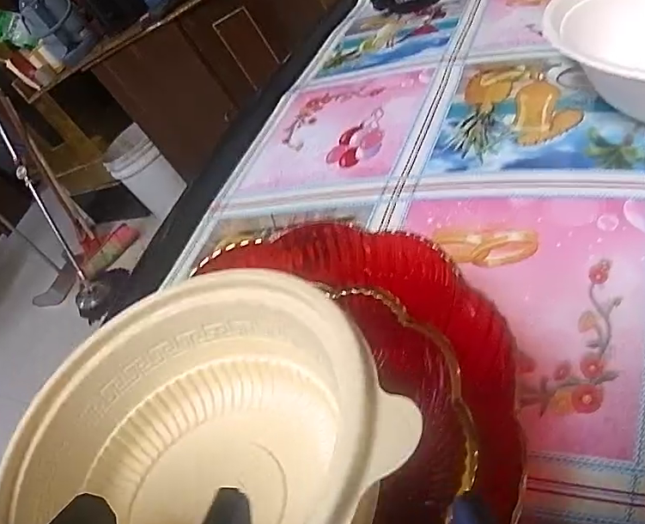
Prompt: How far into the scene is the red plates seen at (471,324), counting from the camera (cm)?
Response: 16.7 cm

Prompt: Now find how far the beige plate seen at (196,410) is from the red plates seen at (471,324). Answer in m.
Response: 0.114 m

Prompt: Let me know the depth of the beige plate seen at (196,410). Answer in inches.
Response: 8.0 in

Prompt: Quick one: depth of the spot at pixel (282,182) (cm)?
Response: 35.7 cm

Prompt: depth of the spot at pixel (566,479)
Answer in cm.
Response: 15.4 cm

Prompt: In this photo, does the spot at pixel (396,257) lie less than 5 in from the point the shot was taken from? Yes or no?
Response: no

